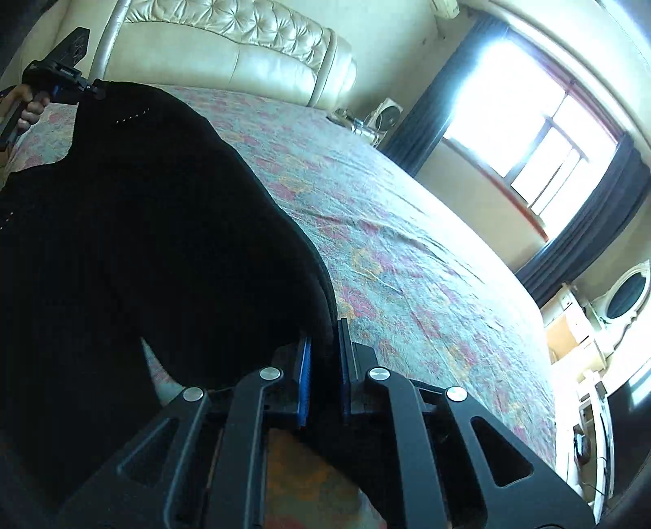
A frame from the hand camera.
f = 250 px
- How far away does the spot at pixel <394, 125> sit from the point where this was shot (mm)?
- 2574 millimetres
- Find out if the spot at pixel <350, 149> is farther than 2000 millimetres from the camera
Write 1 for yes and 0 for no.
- 0
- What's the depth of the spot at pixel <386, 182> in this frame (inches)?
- 32.5 inches
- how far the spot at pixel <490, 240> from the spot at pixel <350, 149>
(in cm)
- 238.4 centimetres
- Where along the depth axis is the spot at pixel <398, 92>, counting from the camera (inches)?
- 95.1 inches
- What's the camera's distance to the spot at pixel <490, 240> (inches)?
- 95.8 inches
